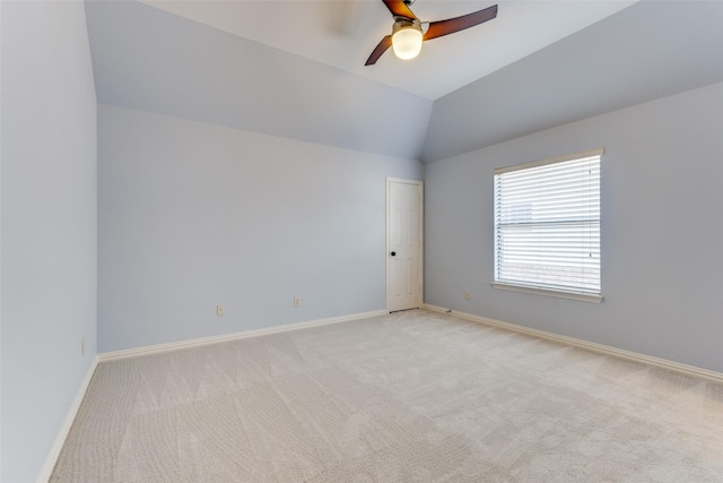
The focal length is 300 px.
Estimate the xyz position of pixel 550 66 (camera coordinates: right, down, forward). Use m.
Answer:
(1.90, -1.76, 3.04)

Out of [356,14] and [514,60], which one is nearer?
[356,14]

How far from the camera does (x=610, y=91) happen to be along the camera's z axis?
293 cm

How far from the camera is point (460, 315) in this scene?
4609 millimetres

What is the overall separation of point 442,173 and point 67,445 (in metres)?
4.95

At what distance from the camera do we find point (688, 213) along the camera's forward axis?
2.65 metres

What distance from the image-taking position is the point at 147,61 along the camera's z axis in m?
2.81

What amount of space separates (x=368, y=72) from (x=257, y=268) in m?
2.68

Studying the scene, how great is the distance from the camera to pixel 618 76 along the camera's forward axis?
2793 mm

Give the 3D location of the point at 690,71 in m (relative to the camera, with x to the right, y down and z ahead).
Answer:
(2.76, -1.42, 2.54)

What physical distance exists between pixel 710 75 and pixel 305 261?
14.1 feet

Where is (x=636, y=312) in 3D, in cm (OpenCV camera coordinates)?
(267, 69, 294)

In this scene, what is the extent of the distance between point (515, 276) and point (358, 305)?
2.21 meters

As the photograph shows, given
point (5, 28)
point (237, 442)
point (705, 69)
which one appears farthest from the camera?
point (705, 69)

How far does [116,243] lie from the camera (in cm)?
302

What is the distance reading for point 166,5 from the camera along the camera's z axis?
96.6 inches

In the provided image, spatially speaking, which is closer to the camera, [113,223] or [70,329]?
[70,329]

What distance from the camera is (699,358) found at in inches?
102

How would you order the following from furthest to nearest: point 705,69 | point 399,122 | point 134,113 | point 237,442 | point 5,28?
point 399,122
point 134,113
point 705,69
point 237,442
point 5,28

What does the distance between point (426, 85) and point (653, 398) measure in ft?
12.2

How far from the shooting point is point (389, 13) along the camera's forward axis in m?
2.48

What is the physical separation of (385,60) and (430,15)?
74 centimetres

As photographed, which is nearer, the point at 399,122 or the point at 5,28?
the point at 5,28
